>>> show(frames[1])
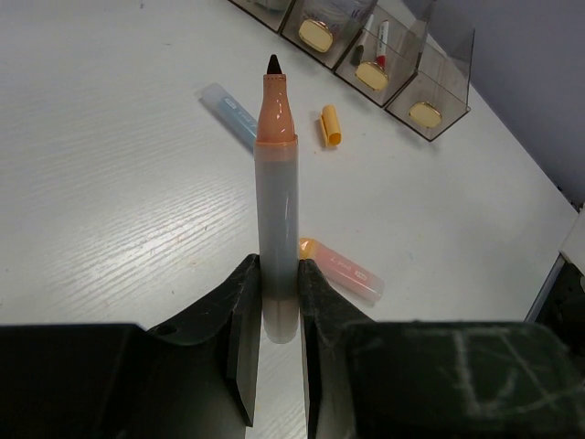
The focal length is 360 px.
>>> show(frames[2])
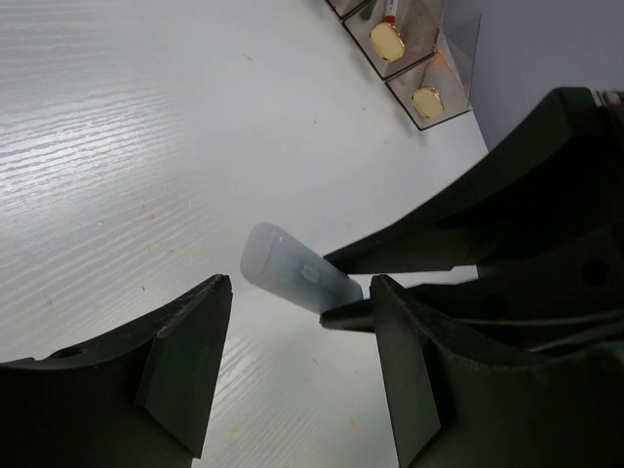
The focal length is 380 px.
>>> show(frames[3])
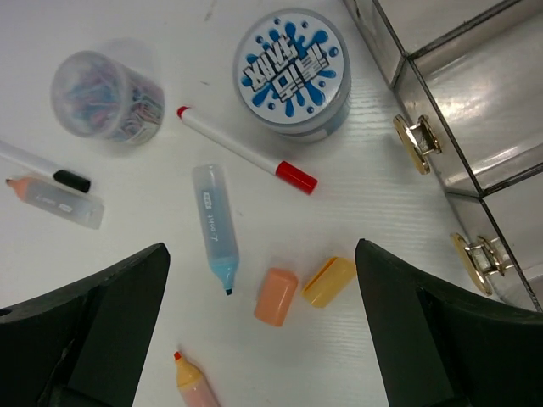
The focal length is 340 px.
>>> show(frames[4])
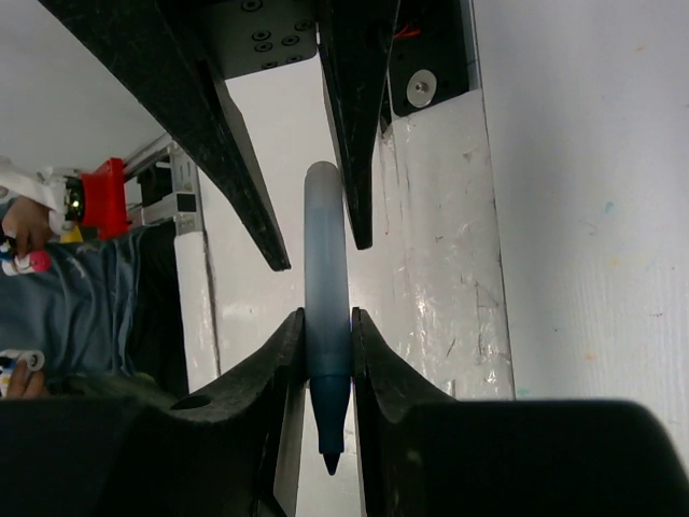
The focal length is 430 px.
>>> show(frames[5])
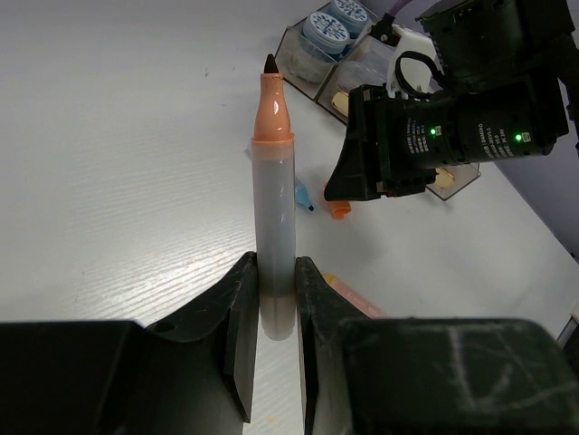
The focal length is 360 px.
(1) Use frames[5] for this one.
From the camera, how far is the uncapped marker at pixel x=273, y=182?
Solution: Approximately 11.6cm.
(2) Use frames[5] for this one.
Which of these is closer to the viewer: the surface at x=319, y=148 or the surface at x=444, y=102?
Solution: The surface at x=444, y=102, it seems.
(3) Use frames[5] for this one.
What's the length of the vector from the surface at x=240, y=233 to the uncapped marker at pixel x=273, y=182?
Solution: Around 23.0cm.
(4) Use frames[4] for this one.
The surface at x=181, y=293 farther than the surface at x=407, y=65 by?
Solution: It's 38.0cm deeper.
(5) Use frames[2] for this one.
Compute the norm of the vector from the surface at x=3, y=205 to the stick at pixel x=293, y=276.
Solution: I get 13.6cm.
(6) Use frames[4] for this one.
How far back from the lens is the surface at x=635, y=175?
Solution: About 25.1cm from the camera.
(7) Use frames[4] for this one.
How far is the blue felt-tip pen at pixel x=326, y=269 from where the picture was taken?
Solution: The camera is 13.6cm from the blue felt-tip pen at pixel x=326, y=269.
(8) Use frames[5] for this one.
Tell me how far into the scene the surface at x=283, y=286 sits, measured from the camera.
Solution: The depth is 12.7cm.
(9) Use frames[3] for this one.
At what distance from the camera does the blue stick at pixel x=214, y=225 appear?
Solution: I'd estimate 25.6cm.
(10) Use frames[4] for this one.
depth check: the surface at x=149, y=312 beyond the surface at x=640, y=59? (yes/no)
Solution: yes
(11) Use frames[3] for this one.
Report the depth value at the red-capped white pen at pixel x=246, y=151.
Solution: Its depth is about 25.5cm.
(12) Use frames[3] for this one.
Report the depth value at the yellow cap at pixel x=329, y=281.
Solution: The yellow cap at pixel x=329, y=281 sits about 23.4cm away.
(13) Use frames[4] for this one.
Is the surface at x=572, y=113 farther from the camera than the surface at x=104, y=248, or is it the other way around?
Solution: The surface at x=104, y=248 is further away.
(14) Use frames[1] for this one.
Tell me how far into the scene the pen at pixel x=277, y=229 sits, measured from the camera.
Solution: Somewhere near 12.0cm.
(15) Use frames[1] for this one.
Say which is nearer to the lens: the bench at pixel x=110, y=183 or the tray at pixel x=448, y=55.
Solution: the bench
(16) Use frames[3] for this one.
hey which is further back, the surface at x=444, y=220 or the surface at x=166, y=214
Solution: That would be the surface at x=166, y=214.
